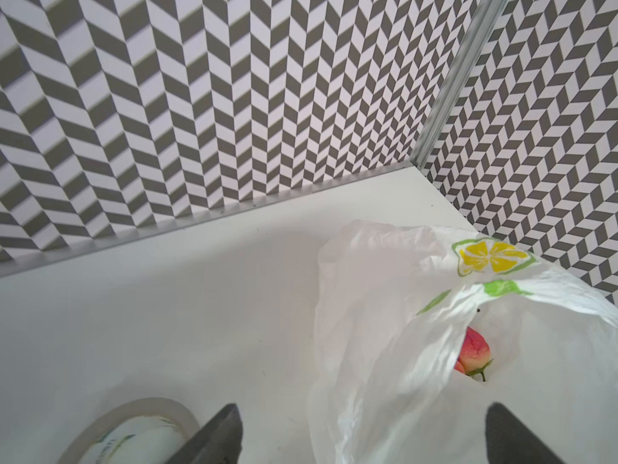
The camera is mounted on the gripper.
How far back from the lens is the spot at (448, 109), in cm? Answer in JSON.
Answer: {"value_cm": 60.1}
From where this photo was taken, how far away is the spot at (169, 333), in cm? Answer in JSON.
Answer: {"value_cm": 35.8}
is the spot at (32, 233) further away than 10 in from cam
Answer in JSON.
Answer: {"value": true}
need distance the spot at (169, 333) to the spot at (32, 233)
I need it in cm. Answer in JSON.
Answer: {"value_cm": 18.9}
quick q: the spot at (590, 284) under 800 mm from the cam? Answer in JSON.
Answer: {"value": true}
